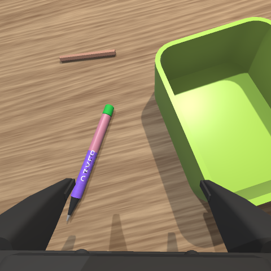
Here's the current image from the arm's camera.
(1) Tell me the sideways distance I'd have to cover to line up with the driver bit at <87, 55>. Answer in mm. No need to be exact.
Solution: left: 70
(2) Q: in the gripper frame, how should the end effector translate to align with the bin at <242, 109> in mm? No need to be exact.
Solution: right: 119, up: 29
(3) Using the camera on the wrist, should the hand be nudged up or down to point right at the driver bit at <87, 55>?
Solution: up
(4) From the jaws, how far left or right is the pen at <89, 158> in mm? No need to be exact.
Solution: left: 52
